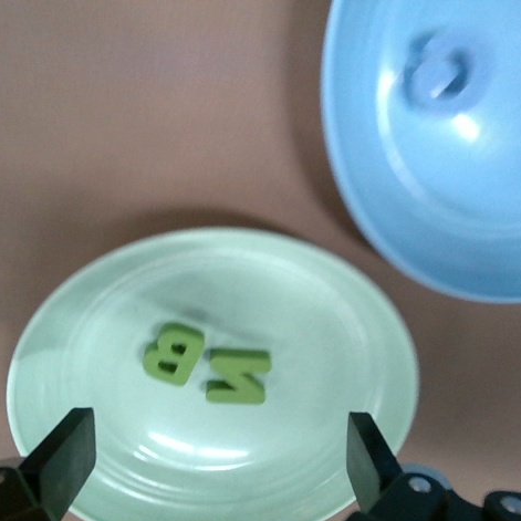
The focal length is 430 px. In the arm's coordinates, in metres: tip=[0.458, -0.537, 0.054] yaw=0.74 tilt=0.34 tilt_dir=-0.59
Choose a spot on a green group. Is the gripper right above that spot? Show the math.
Green group: at (170, 358)
Going straight down, the gripper lands at: (219, 364)
Offset right in the picture: about -0.022 m
Offset up in the picture: about 0.004 m
Picture right, in the arm's axes = (cos(yaw), sin(yaw)) = (cos(0.74), sin(0.74)) = (0.738, 0.674)
Picture up, in the arm's axes = (-sin(yaw), cos(yaw)) = (-0.674, 0.738)
Move = offset right * picture right + offset up * picture up = -0.022 * (0.738, 0.674) + 0.004 * (-0.674, 0.738) = (-0.019, -0.012) m
Target = tip + move = (0.458, -0.537) + (-0.019, -0.012) = (0.439, -0.549) m
Length of the move = sqrt((-0.019)^2 + (-0.012)^2) = 0.022 m
Lined up (within 0.02 m)? 0.022 >= 0.02, so no
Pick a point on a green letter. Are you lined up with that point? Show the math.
Green letter: at (237, 365)
Going straight down, the gripper lands at: (219, 364)
Offset right in the picture: about 0.009 m
Offset up in the picture: about -0.002 m
Picture right, in the arm's axes = (cos(yaw), sin(yaw)) = (cos(0.74), sin(0.74)) = (0.738, 0.674)
Picture up, in the arm's axes = (-sin(yaw), cos(yaw)) = (-0.674, 0.738)
Move = offset right * picture right + offset up * picture up = 0.009 * (0.738, 0.674) + (-0.002) * (-0.674, 0.738) = (0.008, 0.005) m
Target = tip + move = (0.458, -0.537) + (0.008, 0.005) = (0.466, -0.532) m
Length of the move = sqrt(0.008^2 + 0.005^2) = 0.009 m
Lined up (within 0.02 m)? 0.009 < 0.02, so yes
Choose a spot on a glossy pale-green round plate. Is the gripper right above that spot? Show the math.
Glossy pale-green round plate: at (187, 461)
Going straight down, the gripper lands at: (219, 364)
Offset right in the picture: about -0.020 m
Offset up in the picture: about -0.070 m
Picture right, in the arm's axes = (cos(yaw), sin(yaw)) = (cos(0.74), sin(0.74)) = (0.738, 0.674)
Picture up, in the arm's axes = (-sin(yaw), cos(yaw)) = (-0.674, 0.738)
Move = offset right * picture right + offset up * picture up = -0.020 * (0.738, 0.674) + (-0.070) * (-0.674, 0.738) = (0.032, -0.065) m
Target = tip + move = (0.458, -0.537) + (0.032, -0.065) = (0.490, -0.602) m
Length of the move = sqrt(0.032^2 + (-0.065)^2) = 0.072 m
Lined up (within 0.02 m)? 0.072 >= 0.02, so no
